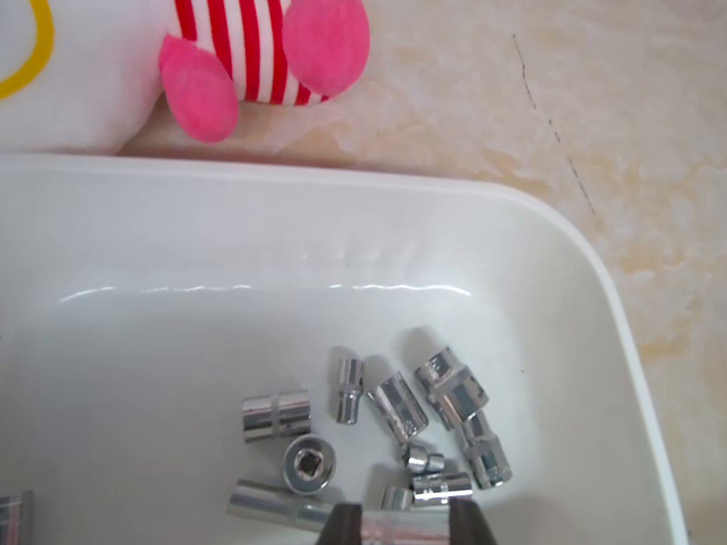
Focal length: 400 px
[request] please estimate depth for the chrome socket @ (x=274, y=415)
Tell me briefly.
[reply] The distance from the camera to the chrome socket @ (x=274, y=415) is 16.2 centimetres.
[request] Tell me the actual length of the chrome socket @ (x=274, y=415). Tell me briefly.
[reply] The span of the chrome socket @ (x=274, y=415) along its longest direction is 2.7 centimetres.
